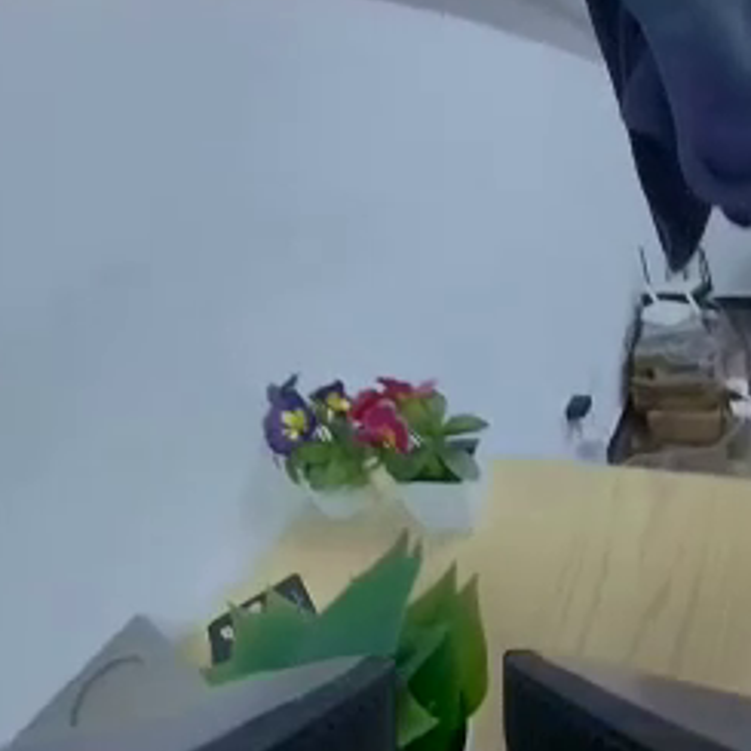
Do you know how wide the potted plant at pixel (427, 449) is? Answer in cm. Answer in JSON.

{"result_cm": 9.2}

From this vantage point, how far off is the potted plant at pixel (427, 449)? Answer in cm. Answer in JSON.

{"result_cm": 38.6}

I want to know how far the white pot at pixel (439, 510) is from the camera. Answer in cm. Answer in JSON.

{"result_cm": 41.6}

